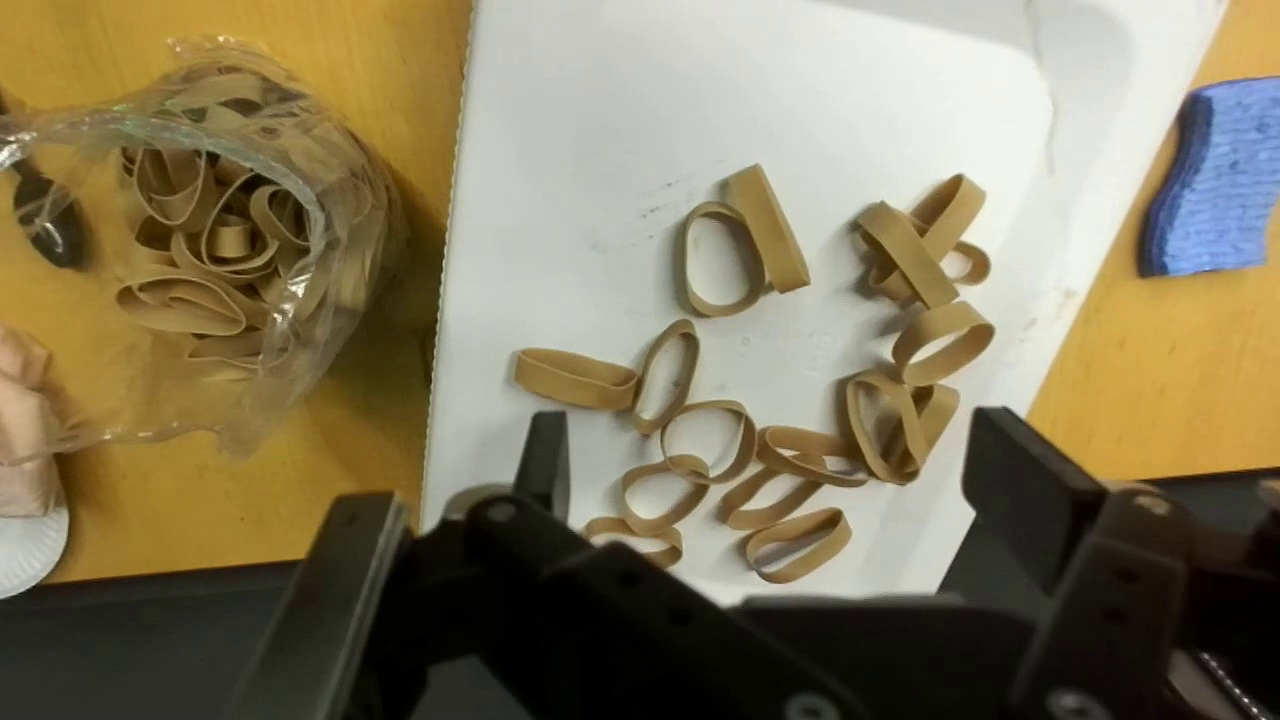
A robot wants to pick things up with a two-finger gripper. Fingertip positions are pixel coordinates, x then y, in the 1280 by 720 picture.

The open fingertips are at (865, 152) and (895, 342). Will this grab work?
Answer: No

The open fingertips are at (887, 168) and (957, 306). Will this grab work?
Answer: No

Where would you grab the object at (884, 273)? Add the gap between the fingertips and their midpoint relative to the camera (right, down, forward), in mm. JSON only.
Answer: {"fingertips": [[854, 293], [998, 182]], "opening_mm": 70, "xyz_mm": [118, -49, 302]}

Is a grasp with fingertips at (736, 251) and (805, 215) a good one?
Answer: Yes

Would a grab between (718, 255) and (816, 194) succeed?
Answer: Yes

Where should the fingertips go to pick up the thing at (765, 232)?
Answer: [[727, 249], [810, 206]]

